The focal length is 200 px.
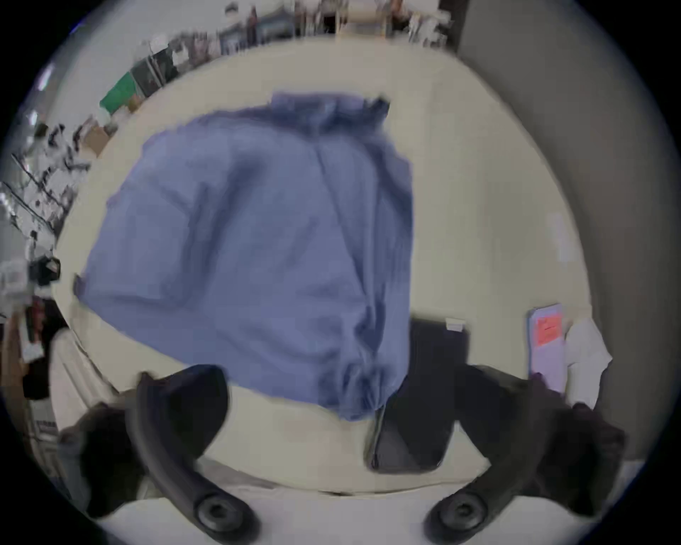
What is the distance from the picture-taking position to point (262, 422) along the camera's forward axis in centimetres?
17.4

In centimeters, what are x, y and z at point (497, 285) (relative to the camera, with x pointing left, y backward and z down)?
(-17.8, -18.4, 1.4)

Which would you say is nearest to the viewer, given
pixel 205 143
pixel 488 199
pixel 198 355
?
pixel 198 355

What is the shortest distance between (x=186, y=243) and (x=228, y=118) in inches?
10.58

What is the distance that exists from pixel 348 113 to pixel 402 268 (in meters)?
0.231

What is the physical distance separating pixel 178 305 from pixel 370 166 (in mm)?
276

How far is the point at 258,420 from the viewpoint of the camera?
0.174 meters

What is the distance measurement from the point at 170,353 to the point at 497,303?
0.386m

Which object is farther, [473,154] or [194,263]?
[473,154]

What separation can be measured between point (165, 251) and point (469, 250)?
364 mm

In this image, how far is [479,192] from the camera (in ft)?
0.677

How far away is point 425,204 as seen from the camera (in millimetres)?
202

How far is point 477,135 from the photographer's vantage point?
24.2 centimetres

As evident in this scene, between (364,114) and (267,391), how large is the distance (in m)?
0.373

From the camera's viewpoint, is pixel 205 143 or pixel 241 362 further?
pixel 205 143

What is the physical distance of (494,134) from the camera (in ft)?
0.808

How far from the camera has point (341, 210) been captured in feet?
0.660

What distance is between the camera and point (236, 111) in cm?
27.5

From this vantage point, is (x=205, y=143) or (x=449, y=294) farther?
(x=205, y=143)

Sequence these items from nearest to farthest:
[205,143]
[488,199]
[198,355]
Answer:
[198,355] → [488,199] → [205,143]

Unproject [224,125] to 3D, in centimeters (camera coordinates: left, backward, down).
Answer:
(21.3, -26.4, -27.1)

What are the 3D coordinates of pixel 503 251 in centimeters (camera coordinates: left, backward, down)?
(-19.8, -19.2, -2.6)

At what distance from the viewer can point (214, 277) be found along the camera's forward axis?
19.2 centimetres
